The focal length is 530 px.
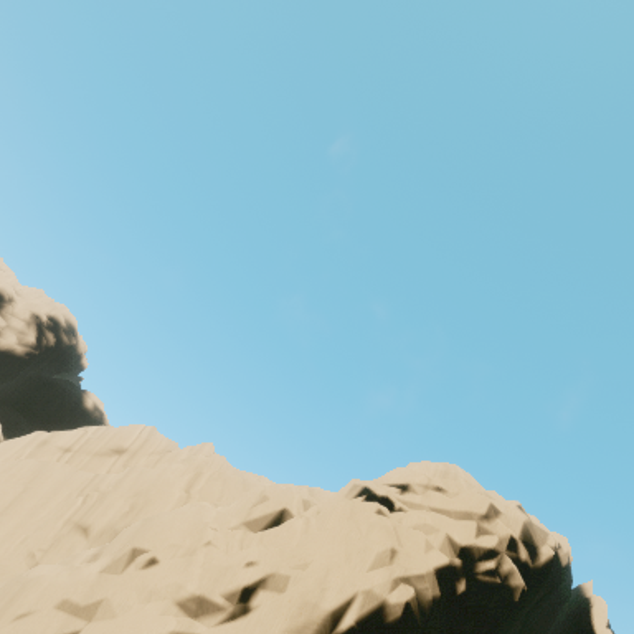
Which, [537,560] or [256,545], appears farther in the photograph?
[537,560]

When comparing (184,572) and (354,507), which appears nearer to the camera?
(184,572)

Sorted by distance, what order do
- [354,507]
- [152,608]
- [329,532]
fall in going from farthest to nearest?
[354,507]
[329,532]
[152,608]

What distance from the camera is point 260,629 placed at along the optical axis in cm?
1217

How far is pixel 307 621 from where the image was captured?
1204 cm

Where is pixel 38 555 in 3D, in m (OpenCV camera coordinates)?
(-11.07, 9.62, 20.97)

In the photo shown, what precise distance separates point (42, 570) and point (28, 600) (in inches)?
59.2

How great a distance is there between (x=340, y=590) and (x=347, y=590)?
0.53 feet

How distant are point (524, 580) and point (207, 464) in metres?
15.7

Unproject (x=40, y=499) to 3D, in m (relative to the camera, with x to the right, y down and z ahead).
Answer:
(-13.09, 8.79, 25.10)

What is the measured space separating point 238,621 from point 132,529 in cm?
528

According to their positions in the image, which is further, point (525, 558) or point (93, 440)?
point (93, 440)

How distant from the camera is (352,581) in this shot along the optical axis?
12.6 meters

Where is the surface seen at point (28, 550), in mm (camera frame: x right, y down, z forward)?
(-11759, 9668, 21535)

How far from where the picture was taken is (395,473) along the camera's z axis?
1868 centimetres

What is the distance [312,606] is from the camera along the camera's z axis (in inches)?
482

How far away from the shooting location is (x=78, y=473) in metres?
27.4

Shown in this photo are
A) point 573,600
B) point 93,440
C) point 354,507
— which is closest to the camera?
point 354,507

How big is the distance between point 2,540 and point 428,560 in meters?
18.3

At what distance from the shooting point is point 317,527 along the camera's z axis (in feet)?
51.9

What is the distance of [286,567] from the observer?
539 inches

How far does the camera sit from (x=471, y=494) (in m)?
17.9

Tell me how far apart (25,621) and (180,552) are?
3944 mm
